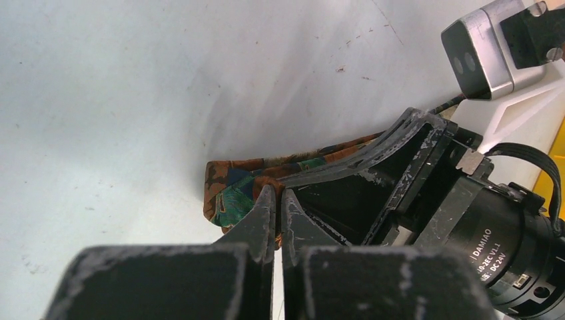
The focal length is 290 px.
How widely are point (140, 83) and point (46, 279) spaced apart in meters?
0.113

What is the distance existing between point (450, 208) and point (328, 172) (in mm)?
61

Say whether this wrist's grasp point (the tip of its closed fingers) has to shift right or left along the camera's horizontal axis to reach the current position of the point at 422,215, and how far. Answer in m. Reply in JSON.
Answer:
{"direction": "right", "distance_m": 0.066}

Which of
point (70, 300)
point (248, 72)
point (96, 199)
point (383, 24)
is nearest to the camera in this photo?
point (70, 300)

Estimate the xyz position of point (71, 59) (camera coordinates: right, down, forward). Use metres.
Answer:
(-0.100, -0.047, 0.133)

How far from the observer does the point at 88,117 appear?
0.141 m

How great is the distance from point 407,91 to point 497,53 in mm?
155

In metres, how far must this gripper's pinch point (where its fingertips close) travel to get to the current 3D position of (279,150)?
0.065

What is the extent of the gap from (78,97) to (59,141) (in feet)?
0.075

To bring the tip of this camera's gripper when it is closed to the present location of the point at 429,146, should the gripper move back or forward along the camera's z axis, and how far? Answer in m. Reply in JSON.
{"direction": "back", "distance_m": 0.026}

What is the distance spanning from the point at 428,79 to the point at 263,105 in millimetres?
191

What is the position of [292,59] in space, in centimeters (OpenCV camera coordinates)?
(0.6, -7.0, 19.8)

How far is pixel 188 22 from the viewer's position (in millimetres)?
156

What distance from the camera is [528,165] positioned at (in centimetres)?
50.7

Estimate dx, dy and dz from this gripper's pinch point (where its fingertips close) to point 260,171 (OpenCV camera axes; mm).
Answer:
(-13, -11, 38)

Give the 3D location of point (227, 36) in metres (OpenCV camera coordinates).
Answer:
(-0.034, -0.074, 0.170)

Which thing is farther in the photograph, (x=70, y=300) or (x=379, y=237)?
(x=379, y=237)

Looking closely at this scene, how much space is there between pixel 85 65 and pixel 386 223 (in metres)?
0.162

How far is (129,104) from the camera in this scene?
150 mm

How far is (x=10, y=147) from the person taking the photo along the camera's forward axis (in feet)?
0.421

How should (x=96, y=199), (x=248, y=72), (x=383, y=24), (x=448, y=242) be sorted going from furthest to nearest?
(x=383, y=24)
(x=248, y=72)
(x=96, y=199)
(x=448, y=242)

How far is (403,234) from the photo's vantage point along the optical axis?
130mm

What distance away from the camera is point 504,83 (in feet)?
0.408

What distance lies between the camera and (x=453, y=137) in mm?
124

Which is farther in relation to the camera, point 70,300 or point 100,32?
point 100,32

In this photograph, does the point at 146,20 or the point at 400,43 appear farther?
the point at 400,43

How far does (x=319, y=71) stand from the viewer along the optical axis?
8.36 inches
